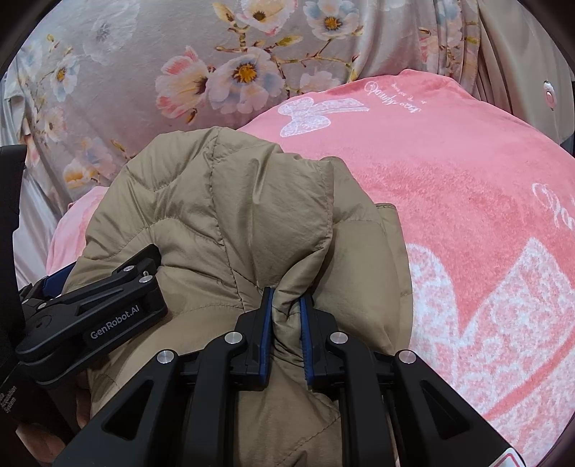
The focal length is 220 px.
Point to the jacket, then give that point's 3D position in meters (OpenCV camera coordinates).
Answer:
(216, 200), at (-0.044, -0.025, 0.130)

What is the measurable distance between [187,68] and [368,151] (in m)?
0.521

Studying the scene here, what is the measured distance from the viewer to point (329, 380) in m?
0.063

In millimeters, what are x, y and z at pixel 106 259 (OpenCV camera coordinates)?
(-141, 14, 129)

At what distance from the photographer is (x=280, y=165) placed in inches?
4.60

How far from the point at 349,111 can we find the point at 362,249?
43.4cm

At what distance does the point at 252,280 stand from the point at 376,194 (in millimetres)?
146

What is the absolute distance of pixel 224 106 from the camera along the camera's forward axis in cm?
54.1

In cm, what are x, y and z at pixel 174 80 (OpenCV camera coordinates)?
(-30.6, -43.1, 42.0)

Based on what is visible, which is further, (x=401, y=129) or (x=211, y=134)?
(x=401, y=129)

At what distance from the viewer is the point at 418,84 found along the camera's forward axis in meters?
0.448

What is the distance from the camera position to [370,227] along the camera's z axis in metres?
0.120

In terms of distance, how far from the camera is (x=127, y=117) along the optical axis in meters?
0.460

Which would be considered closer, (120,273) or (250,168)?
(120,273)

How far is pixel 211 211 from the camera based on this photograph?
0.432 ft

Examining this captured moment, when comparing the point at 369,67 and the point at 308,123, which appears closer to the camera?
the point at 308,123

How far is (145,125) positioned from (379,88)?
2.334 feet

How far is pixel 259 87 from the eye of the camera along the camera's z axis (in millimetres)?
530

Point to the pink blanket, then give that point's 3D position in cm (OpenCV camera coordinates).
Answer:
(460, 172), at (19.0, -7.6, 18.4)
